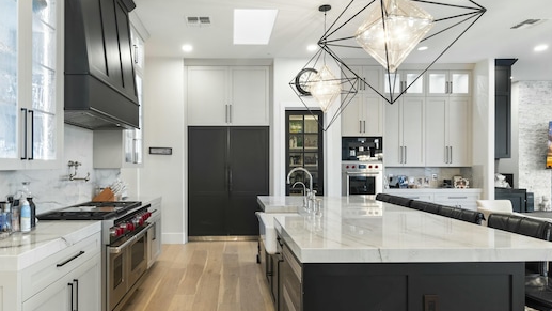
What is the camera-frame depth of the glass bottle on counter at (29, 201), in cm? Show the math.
Opposite edges: (25, 181), (35, 227)
True size across the view ~ 30.3 cm
Apparent size = sqrt((35 - 25)**2 + (227 - 181)**2) = 47 px
Focal length ~ 330 px
Depth = focal length * true size / apparent size = 330 * 30.3 / 47 = 212.7 cm
